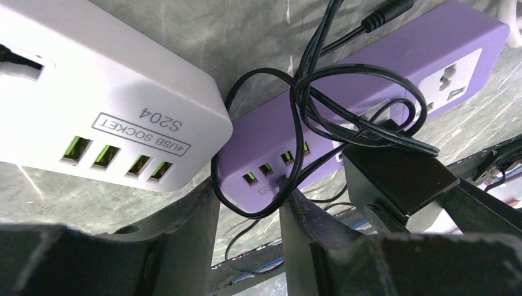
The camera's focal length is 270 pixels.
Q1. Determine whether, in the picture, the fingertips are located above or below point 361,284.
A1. Above.

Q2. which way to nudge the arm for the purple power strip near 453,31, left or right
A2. Right.

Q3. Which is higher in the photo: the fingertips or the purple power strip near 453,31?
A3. The purple power strip near 453,31.

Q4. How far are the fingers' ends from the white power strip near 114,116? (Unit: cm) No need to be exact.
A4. 8 cm.

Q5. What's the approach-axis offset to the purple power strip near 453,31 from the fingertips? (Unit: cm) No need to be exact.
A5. 4 cm.

